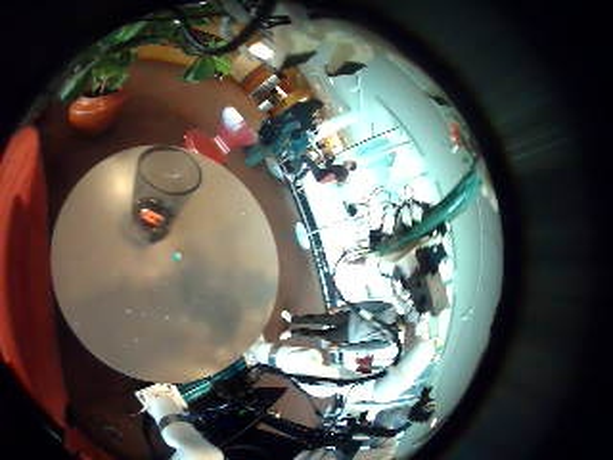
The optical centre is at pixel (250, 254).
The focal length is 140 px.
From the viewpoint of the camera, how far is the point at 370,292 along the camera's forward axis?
2.61m

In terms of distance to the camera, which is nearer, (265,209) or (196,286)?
(196,286)

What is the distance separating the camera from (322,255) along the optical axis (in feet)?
9.88

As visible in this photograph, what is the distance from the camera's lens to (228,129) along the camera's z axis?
1.03 meters

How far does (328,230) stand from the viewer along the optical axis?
2.72m

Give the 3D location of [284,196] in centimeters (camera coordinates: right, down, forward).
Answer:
(78.0, -127.3, 290.5)

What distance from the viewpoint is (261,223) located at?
29.41 inches

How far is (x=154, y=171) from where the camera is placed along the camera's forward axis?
217 millimetres

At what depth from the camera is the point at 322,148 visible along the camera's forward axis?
283.6 centimetres

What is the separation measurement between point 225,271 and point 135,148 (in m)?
0.59

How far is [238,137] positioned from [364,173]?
3067mm

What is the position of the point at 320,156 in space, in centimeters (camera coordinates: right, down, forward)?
(153.9, -210.8, 244.6)

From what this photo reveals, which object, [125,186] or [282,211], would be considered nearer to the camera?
[125,186]

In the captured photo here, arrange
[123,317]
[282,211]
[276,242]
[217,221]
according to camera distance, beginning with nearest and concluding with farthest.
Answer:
[123,317]
[217,221]
[276,242]
[282,211]

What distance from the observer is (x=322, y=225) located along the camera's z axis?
295.8cm

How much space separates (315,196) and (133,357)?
3567 mm

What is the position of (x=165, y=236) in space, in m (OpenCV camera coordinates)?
(-0.253, -0.057, 0.401)

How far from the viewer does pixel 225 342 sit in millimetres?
446

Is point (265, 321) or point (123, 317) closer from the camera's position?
point (123, 317)

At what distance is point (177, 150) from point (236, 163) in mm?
2228

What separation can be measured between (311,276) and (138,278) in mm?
2975

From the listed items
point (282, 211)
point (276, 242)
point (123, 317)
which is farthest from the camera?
point (282, 211)

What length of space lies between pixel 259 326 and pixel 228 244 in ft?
1.21
